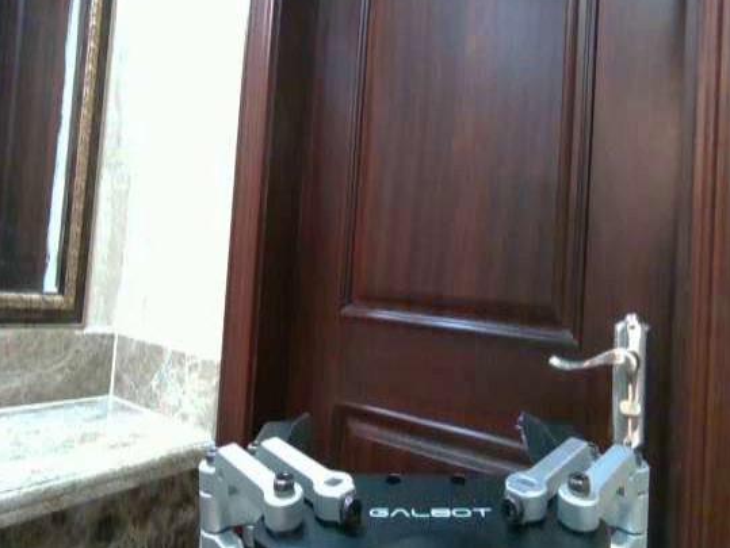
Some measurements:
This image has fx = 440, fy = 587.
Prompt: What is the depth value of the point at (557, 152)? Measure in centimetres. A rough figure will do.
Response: It's about 69 centimetres away.

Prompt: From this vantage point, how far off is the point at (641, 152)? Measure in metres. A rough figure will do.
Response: Around 0.62 metres.

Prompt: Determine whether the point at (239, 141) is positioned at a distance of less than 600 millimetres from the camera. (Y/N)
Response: N

